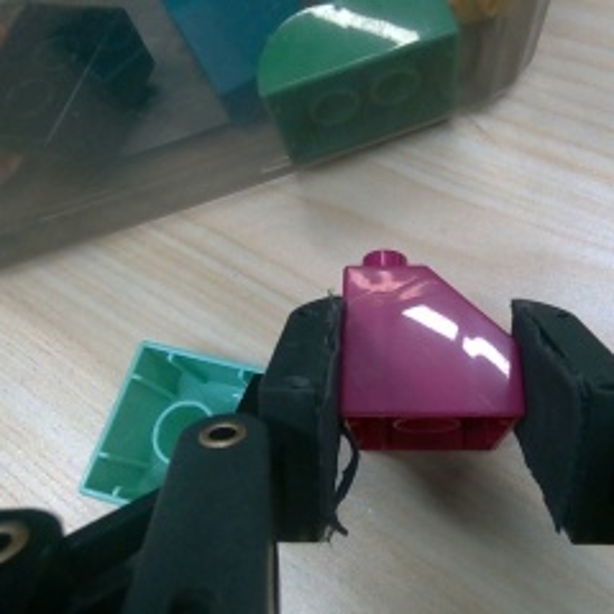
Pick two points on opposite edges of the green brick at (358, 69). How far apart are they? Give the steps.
Actual span ≈ 4.7 cm
Edge pixels: (261, 98), (456, 42)
Span in pixels = √((456 − 261)² + (98 − 42)²) = 203 px
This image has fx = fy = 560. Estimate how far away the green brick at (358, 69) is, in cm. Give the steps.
Distance = focal length × actual span ÷ span in pixels = 560 × 4.7 ÷ 203 = 13.0 cm
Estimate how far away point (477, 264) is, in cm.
14.1
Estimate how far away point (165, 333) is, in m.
0.143
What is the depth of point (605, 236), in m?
0.140
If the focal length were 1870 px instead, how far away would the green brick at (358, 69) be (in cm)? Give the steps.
Distance = focal length × actual span ÷ span in pixels = 1870 × 4.7 ÷ 203 = 43.3 cm
